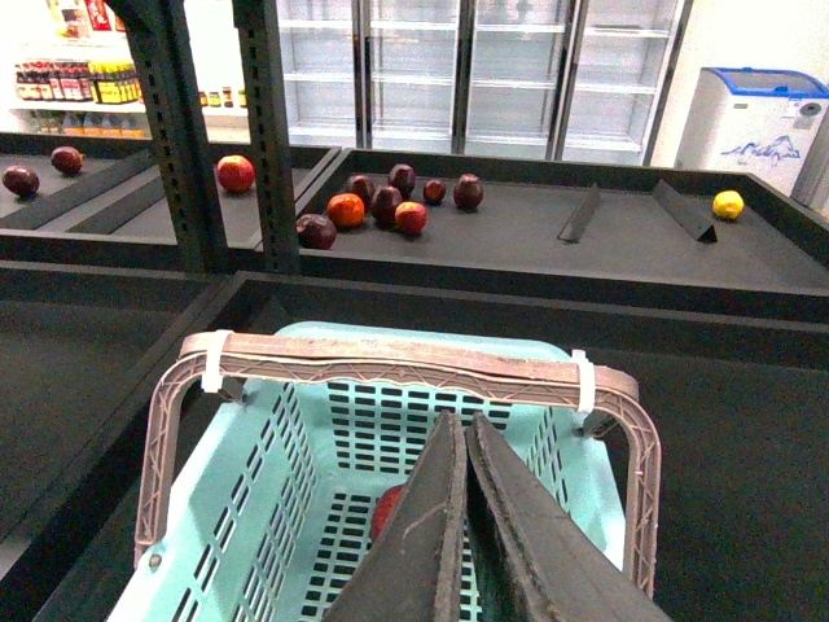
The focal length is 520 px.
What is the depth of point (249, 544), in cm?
40.5
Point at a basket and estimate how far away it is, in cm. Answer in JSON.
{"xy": [277, 489], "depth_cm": 46.5}
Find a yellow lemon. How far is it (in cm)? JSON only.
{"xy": [729, 204], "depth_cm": 135.5}
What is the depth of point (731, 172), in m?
1.480
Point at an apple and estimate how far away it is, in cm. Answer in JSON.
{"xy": [412, 214], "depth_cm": 119.6}
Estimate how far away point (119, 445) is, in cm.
55.1
